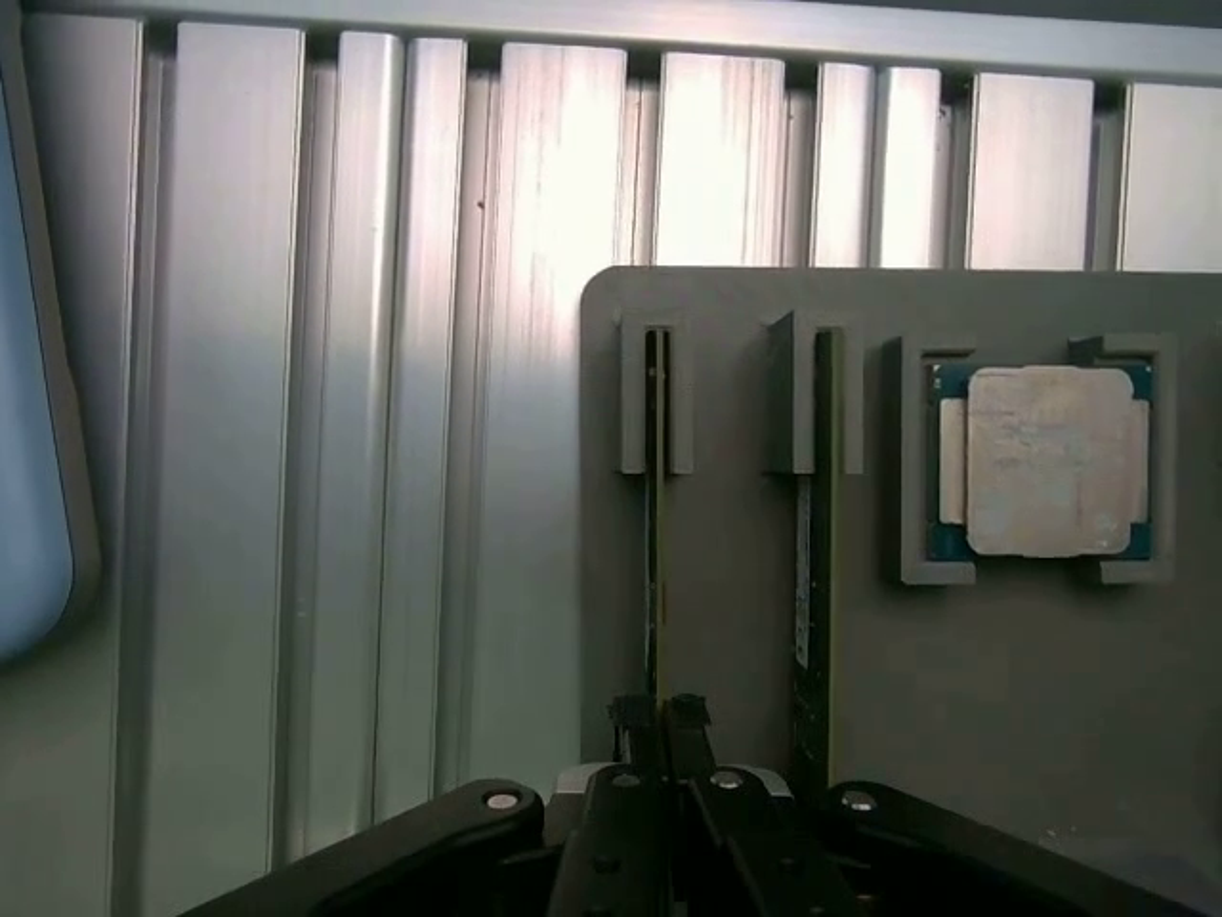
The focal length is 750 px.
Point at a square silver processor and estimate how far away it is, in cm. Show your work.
Location: (1054, 469)
Edges: (1054, 557), (1057, 368)
Size in pixels = √((1057 − 1054)² + (557 − 368)²) = 189 px
True size ≈ 4.3 cm
Depth = focal length × true size / size in pixels = 750 × 4.3 / 189 = 17.1 cm
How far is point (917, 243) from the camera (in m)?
0.19
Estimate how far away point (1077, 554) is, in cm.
17.0
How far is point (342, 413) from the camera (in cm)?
18.5
